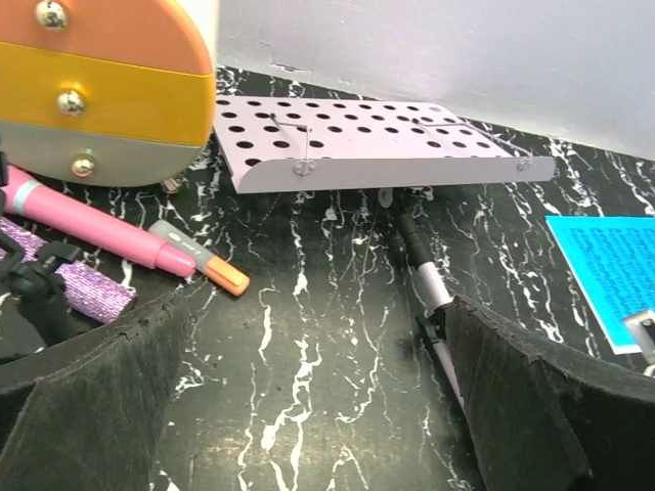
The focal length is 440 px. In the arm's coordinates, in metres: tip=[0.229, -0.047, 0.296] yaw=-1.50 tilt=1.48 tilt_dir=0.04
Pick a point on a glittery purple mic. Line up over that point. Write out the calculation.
Glittery purple mic: at (100, 297)
Going straight down, the gripper lands at: (226, 452)
Offset right in the picture ~ -0.125 m
Offset up in the picture ~ 0.113 m
Picture right, in the arm's axes = (cos(yaw), sin(yaw)) = (cos(-1.50), sin(-1.50)) = (0.071, -0.997)
Picture up, in the arm's axes = (-sin(yaw), cos(yaw)) = (0.997, 0.071)
Move = offset right * picture right + offset up * picture up = -0.125 * (0.071, -0.997) + 0.113 * (0.997, 0.071) = (0.104, 0.133) m
New position = tip + move = (0.229, -0.047) + (0.104, 0.133) = (0.333, 0.086) m
Distance to move = sqrt(0.104**2 + 0.133**2) = 0.169 m
Already lined up (within 0.02 m)? 0.169 >= 0.02, so no
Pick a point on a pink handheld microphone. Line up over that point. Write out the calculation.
Pink handheld microphone: at (34, 202)
Going straight down, the gripper lands at: (226, 452)
Offset right in the picture ~ -0.208 m
Offset up in the picture ~ 0.202 m
Picture right, in the arm's axes = (cos(yaw), sin(yaw)) = (cos(-1.50), sin(-1.50)) = (0.071, -0.997)
Picture up, in the arm's axes = (-sin(yaw), cos(yaw)) = (0.997, 0.071)
Move = offset right * picture right + offset up * picture up = -0.208 * (0.071, -0.997) + 0.202 * (0.997, 0.071) = (0.187, 0.222) m
New position = tip + move = (0.229, -0.047) + (0.187, 0.222) = (0.416, 0.175) m
Distance to move = sqrt(0.187**2 + 0.222**2) = 0.290 m
Already lined up (within 0.02 m)? 0.290 >= 0.02, so no
